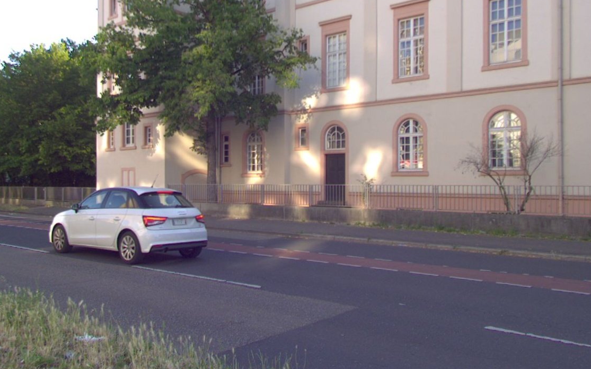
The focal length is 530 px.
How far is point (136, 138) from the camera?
85.0 ft

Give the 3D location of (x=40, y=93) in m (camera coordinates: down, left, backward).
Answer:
(-5.88, 16.95, -33.30)

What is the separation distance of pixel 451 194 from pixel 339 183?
16.5ft

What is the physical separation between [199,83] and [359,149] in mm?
7605

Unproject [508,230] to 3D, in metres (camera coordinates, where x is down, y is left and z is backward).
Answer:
(1.25, -5.96, -15.83)

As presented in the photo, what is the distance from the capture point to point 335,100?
24.0 m

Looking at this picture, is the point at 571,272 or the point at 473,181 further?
the point at 473,181

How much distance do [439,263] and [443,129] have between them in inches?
435

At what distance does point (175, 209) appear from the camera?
29.4ft

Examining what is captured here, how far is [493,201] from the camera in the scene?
20.1 metres

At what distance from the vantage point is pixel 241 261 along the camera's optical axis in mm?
10381

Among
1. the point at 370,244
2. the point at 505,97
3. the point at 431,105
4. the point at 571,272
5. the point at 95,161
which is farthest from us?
the point at 95,161

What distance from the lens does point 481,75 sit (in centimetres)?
2047

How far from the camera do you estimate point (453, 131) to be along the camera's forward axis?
825 inches

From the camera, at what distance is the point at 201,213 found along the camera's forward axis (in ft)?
29.8

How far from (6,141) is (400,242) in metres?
28.4

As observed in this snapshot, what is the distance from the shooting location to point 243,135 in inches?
1048

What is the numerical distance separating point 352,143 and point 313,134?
2.09 metres

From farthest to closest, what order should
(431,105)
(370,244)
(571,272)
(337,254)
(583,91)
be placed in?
1. (431,105)
2. (583,91)
3. (370,244)
4. (337,254)
5. (571,272)

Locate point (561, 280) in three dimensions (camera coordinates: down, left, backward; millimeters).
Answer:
(1508, -4249, -9155)

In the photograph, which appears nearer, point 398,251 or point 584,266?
point 584,266

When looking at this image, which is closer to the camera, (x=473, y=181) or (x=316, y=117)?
(x=473, y=181)

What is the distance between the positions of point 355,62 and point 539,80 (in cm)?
732
